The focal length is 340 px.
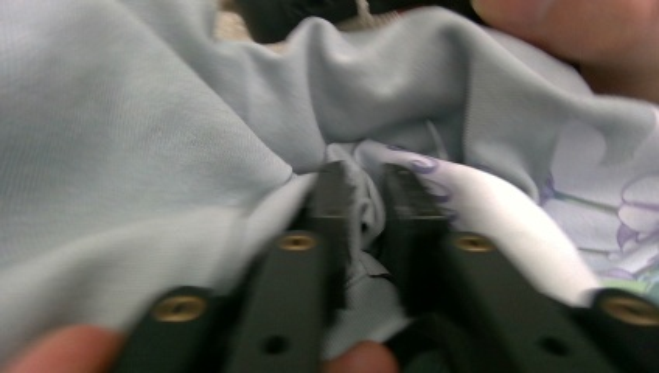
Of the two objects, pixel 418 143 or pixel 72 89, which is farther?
pixel 418 143

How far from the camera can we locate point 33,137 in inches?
2.84

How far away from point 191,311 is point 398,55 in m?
0.090

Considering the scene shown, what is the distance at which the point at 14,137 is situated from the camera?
7.0 centimetres

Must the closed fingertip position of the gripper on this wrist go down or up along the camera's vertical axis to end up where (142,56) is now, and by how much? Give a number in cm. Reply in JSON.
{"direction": "up", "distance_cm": 3.5}

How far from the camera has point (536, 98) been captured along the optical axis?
3.88 inches

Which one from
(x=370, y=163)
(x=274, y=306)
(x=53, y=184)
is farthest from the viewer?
(x=370, y=163)

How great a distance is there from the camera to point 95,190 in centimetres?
8.1

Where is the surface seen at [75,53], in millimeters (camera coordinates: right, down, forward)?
(-58, -30, 76)

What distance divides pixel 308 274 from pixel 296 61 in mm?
69

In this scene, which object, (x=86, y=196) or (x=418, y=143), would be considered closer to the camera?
(x=86, y=196)

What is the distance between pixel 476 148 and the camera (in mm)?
105

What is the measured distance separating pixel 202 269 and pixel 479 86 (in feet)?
0.299

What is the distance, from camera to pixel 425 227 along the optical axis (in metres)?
0.077

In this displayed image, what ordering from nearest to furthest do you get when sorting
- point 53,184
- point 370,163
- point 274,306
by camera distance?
point 274,306, point 53,184, point 370,163

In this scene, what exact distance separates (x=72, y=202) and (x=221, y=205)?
35 millimetres

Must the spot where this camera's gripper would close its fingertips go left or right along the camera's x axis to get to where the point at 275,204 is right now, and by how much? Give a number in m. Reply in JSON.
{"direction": "left", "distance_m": 0.025}

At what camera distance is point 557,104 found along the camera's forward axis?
9.9cm

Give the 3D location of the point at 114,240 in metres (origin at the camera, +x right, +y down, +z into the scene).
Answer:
(-0.050, 0.012, 0.079)

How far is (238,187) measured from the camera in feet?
0.319

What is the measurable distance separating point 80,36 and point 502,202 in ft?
0.365

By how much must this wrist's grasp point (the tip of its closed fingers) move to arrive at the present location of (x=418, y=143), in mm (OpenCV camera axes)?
(21, -17, 4)

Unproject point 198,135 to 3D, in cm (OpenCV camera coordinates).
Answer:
(-3.5, -1.4, 9.0)

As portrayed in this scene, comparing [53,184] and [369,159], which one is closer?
[53,184]

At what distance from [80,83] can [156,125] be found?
0.018 meters

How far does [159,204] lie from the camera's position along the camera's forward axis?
0.289 feet

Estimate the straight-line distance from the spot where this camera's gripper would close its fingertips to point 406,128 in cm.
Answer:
2.8
